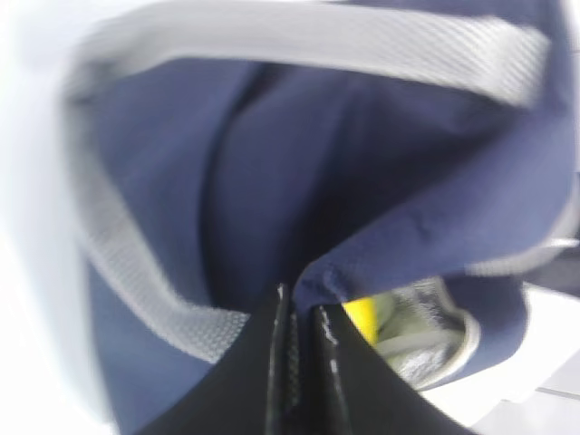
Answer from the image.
In this image, the depth of pixel (186, 408) is roughly 66 millimeters.
The camera depth at pixel (20, 149) is 221 millimeters.
Pixel (66, 418) sits 231 millimeters from the camera.
Going straight from pixel (47, 22) to pixel (36, 239) covers 110 millimeters.
